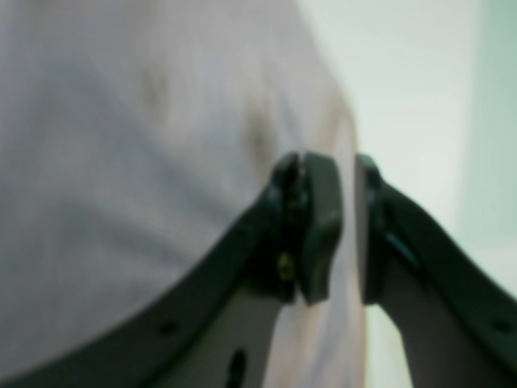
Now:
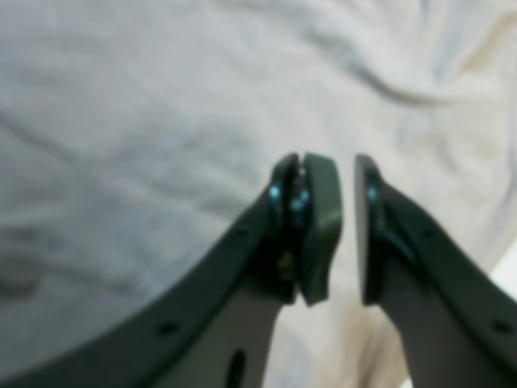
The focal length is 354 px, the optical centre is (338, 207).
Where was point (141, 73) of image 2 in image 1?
out of view
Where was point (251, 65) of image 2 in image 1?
out of view
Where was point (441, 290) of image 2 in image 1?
on the gripper
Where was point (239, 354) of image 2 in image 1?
on the gripper
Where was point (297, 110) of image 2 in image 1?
out of view
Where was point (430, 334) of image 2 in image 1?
on the gripper
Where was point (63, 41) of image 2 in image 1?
out of view
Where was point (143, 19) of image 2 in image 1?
out of view
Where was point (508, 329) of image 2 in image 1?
on the gripper
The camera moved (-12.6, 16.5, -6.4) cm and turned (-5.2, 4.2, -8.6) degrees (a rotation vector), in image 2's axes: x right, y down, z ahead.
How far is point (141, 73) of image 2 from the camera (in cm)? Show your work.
Same point in image 1: out of view, so can't triangulate
Estimated depth ≈ 16.0 cm
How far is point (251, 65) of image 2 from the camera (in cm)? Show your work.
Same point in image 1: out of view, so can't triangulate
Estimated depth ≈ 17.1 cm
